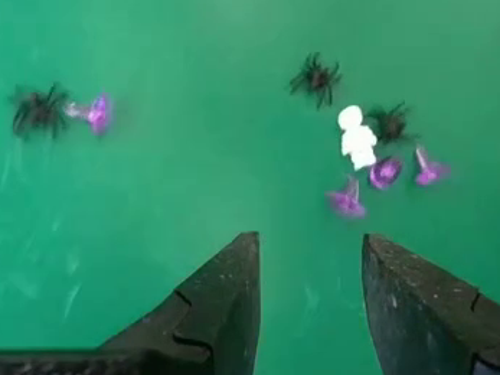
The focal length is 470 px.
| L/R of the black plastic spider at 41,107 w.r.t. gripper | left |
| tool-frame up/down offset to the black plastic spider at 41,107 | up: 0.4 centimetres |
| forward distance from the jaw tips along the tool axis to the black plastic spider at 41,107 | 14.4 centimetres |
